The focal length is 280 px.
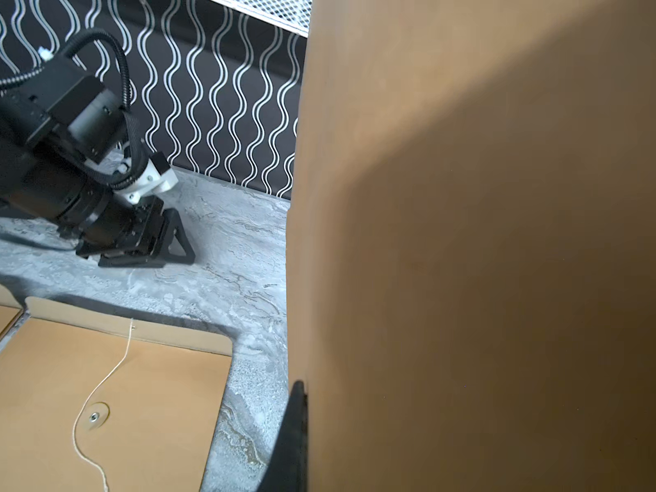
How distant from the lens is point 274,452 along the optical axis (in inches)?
2.59

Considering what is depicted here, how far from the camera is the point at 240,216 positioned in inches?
20.91

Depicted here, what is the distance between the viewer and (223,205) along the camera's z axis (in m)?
0.532

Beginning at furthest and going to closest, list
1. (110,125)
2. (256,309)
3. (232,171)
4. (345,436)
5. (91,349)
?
(232,171) → (256,309) → (91,349) → (110,125) → (345,436)

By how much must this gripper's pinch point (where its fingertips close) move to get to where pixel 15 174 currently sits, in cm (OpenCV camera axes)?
(-26.1, -10.5, 12.0)

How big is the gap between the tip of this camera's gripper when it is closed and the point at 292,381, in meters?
0.028

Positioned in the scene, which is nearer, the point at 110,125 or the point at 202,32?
the point at 110,125

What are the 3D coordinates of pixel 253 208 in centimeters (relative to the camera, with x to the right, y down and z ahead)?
(-15.6, -7.4, 56.2)

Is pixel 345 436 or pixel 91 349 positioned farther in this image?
pixel 91 349

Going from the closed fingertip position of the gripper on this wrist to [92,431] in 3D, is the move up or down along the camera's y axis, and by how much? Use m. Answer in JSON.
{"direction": "down", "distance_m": 0.125}

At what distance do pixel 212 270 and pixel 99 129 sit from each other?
23.4cm

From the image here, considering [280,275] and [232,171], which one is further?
[232,171]

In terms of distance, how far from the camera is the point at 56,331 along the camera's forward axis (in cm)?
29.0

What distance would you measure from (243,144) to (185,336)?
1.262 ft

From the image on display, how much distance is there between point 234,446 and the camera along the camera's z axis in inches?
11.90

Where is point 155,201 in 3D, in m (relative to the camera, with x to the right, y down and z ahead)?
(-0.219, -0.053, 0.333)

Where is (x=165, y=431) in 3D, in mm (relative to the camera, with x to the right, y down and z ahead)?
(-174, 184, 285)

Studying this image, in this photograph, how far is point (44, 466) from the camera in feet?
0.776

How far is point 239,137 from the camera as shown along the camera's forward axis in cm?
55.4

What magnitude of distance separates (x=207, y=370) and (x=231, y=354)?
0.109ft

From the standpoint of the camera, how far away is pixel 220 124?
0.535 meters

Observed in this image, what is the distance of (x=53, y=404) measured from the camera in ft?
0.869

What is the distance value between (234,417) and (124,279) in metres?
0.237

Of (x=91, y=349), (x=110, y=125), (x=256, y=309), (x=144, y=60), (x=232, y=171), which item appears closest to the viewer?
(x=110, y=125)

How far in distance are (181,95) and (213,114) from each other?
6.2cm

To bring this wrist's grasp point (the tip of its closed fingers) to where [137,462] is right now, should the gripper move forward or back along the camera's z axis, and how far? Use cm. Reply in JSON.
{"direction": "forward", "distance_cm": 16.6}

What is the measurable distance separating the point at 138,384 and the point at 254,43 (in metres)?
0.500
